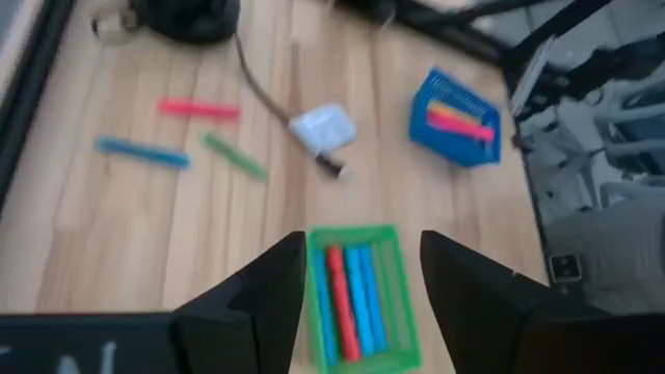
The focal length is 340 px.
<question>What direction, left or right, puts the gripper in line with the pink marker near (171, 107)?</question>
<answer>left</answer>
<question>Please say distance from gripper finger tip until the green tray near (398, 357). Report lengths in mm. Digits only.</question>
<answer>305</answer>
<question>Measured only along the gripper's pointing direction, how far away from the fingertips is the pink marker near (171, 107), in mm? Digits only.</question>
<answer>283</answer>
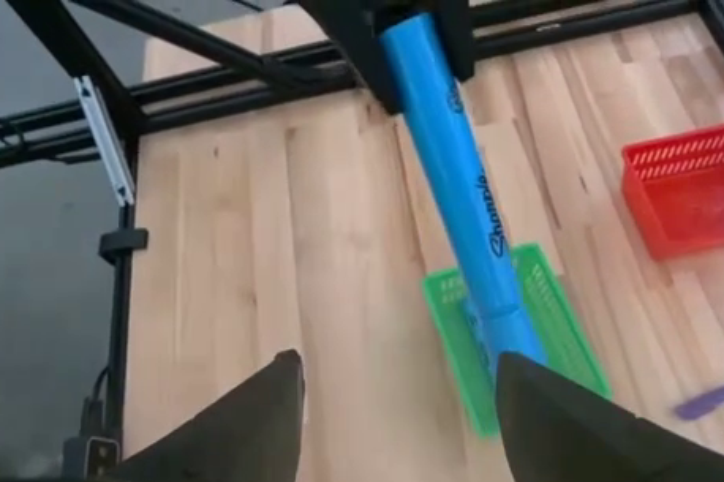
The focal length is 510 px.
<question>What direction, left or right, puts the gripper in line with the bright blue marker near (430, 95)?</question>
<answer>right</answer>
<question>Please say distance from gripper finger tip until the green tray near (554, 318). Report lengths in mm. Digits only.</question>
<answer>389</answer>
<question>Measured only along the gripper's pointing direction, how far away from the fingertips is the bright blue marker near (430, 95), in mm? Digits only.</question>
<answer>56</answer>
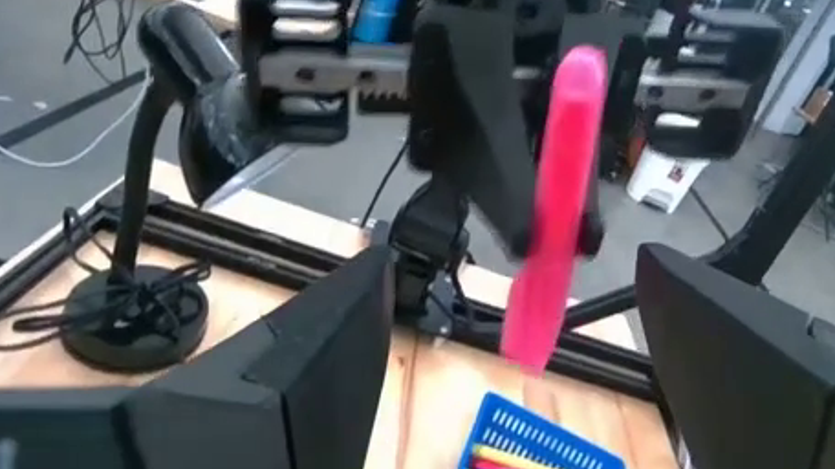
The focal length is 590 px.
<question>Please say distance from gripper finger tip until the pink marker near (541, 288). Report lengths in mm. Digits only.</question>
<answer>35</answer>
